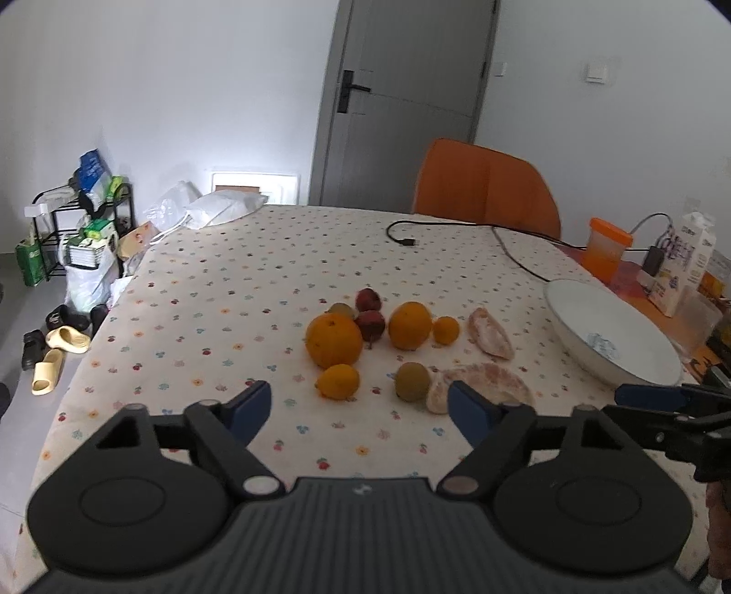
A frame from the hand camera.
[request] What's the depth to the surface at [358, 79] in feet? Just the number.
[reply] 4.7
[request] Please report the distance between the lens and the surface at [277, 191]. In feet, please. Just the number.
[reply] 5.5
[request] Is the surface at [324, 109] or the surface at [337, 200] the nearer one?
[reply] surface at [324, 109]
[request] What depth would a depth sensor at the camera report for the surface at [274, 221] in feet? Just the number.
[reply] 1.6
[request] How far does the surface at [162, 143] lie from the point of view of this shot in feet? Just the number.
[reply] 4.5
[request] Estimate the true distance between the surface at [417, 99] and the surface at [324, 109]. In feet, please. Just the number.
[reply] 1.6
